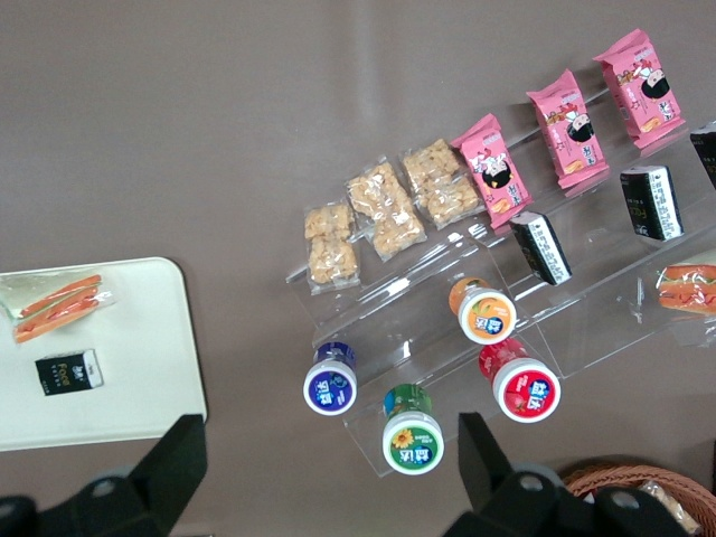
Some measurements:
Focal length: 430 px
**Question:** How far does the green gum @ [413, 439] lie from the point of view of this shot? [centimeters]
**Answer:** Looks like 38.7 centimeters.

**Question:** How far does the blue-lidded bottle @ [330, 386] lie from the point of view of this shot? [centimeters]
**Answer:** Looks like 44.3 centimeters.

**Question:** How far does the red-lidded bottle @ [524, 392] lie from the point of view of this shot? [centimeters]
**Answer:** Looks like 37.4 centimeters.

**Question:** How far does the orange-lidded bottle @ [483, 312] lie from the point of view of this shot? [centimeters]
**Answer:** Looks like 42.9 centimeters.

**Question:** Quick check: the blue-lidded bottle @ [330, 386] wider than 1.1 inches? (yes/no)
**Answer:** yes

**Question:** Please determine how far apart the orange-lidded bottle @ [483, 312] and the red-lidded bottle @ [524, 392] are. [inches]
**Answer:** 3.4 inches

